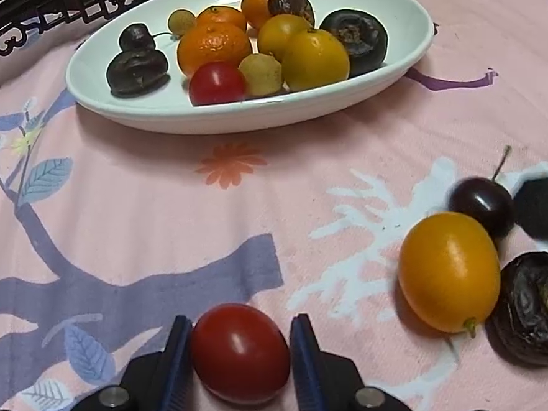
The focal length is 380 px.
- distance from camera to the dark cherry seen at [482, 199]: 12 centimeters.
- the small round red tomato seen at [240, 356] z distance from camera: 10 centimeters.
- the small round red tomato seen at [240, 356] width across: 3 centimeters.
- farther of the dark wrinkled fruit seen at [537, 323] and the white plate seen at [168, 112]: The white plate.
